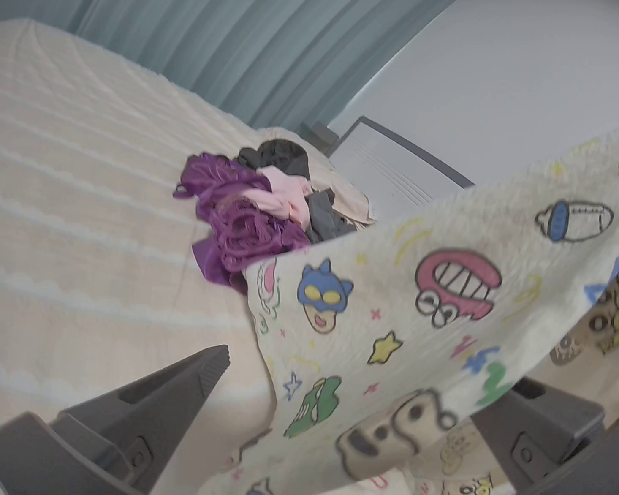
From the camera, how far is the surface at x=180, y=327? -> 19 cm
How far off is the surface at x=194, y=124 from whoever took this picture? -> 57 cm
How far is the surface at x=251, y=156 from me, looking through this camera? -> 54 cm
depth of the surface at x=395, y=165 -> 95 cm
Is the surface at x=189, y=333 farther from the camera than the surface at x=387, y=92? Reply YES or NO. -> NO
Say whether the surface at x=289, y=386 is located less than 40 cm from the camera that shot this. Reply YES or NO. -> YES
